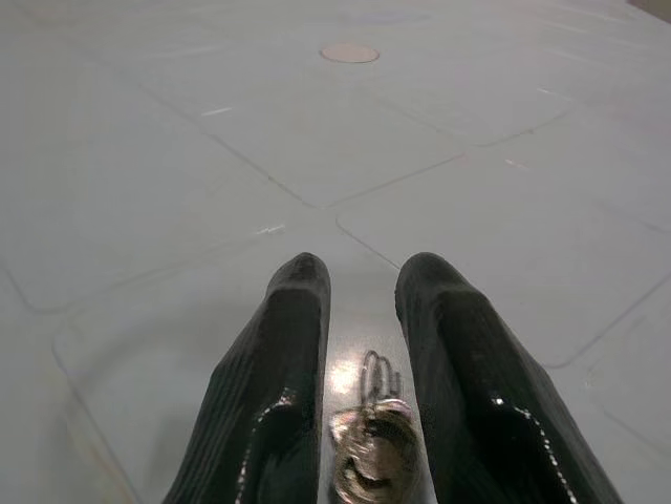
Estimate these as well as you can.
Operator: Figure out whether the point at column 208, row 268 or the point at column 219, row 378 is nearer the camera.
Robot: point at column 219, row 378
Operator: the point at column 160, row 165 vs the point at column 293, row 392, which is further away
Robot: point at column 160, row 165
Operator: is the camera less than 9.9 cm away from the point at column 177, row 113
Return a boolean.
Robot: False
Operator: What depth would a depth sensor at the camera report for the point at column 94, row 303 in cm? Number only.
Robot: 13.6
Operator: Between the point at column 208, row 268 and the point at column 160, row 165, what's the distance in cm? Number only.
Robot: 7.5
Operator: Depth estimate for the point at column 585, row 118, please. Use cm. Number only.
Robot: 26.5
